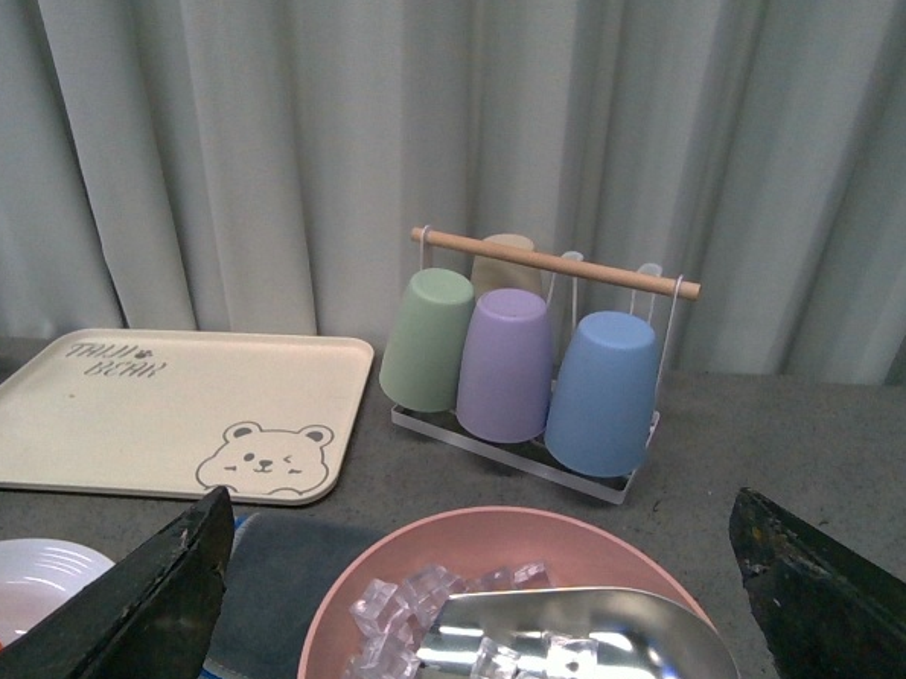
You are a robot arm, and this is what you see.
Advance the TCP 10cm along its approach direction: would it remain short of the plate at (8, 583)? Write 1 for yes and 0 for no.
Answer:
1
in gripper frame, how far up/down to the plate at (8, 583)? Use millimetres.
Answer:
269mm down
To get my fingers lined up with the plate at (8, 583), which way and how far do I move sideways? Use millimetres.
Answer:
294mm to the left
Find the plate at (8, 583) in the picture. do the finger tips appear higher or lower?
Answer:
higher
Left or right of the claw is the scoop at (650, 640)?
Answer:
right
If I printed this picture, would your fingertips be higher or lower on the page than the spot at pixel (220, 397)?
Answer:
lower
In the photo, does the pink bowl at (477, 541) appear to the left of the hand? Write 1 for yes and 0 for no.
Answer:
0
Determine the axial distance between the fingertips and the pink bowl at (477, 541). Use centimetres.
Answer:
18.6cm
